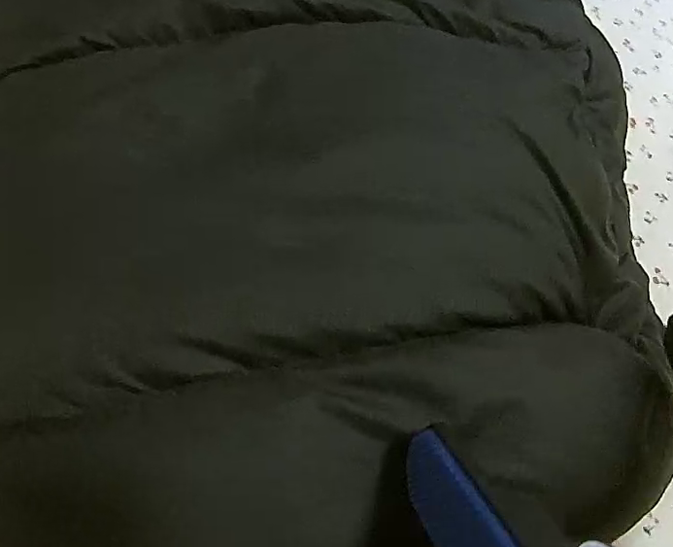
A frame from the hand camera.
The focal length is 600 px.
The z-distance from the camera to the black puffer jacket @ (258, 162) is 134 millimetres.
The camera sees the spot at (55, 359) at a depth of 113 millimetres.
Out of the spot at (169, 529) and the spot at (596, 221), closest to the camera is the spot at (169, 529).
A string stretched from the black puffer jacket @ (258, 162) to the spot at (278, 7) would measure 60 millimetres.
The spot at (169, 529) and the spot at (452, 319) sit about 73 millimetres from each other.
Going straight from the spot at (449, 140) to the spot at (55, 359) covers 107 millimetres.
